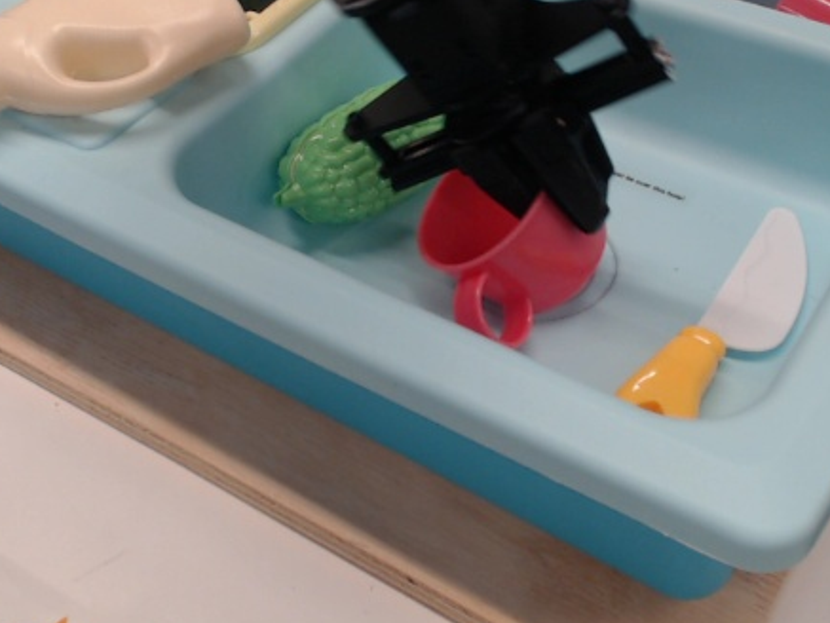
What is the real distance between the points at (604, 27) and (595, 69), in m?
0.021
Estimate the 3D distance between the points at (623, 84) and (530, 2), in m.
0.040
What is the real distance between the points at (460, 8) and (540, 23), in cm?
3.1
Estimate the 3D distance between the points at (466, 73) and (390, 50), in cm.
2.3
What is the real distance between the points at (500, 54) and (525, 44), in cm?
1.0
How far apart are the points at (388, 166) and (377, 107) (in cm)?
2.0
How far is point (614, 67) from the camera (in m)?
0.333
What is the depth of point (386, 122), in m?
0.353
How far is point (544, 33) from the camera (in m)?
0.331
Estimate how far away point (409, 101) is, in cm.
35.3
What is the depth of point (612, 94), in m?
0.336
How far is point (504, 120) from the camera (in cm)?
35.0
